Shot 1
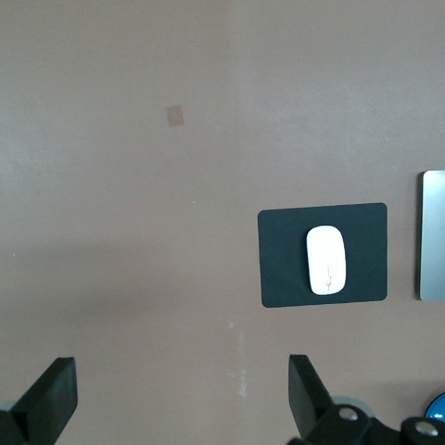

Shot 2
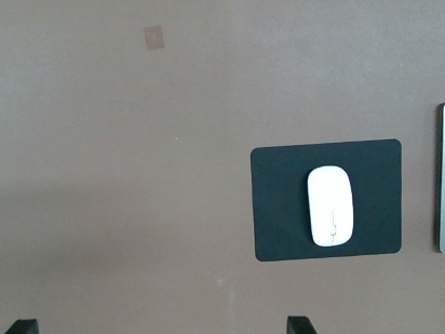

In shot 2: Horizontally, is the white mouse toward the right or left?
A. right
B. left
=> A. right
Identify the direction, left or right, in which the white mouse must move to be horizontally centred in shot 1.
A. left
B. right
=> A. left
